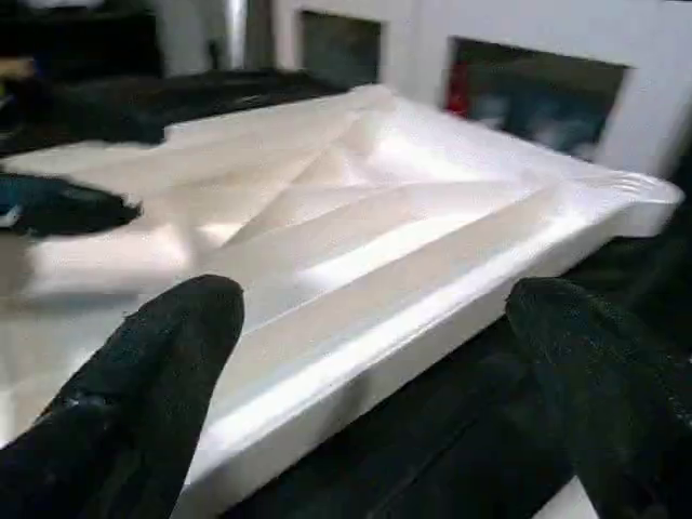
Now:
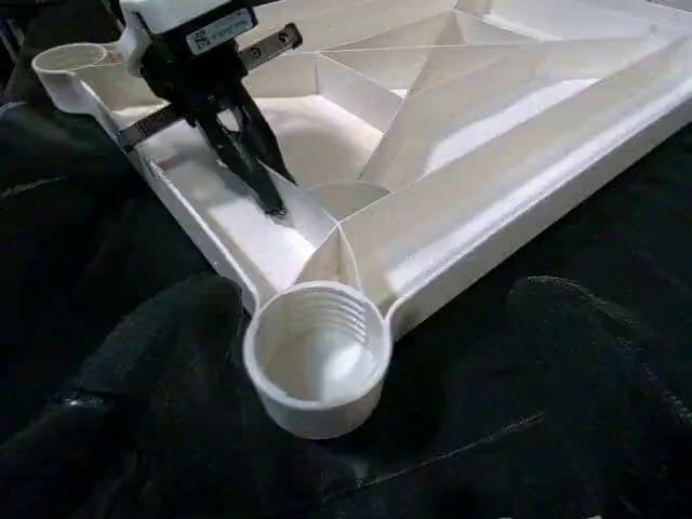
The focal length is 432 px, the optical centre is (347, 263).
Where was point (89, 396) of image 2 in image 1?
on the gripper
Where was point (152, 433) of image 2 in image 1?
on the gripper
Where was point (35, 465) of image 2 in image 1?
on the gripper
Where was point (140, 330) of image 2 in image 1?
on the gripper
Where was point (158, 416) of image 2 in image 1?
on the gripper
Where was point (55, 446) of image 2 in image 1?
on the gripper
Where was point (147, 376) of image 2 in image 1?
on the gripper
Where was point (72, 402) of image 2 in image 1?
on the gripper
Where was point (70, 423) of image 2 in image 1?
on the gripper
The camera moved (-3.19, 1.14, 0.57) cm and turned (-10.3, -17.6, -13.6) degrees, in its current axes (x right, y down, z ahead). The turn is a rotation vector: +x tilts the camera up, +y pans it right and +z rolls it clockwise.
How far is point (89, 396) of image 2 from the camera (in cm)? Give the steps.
Same point in image 1: it moves with the camera, so can't triangulate
Depth by eye ≈ 5.8 cm
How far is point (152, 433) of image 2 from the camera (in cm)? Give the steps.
Same point in image 1: it moves with the camera, so can't triangulate
Depth by eye ≈ 6.3 cm
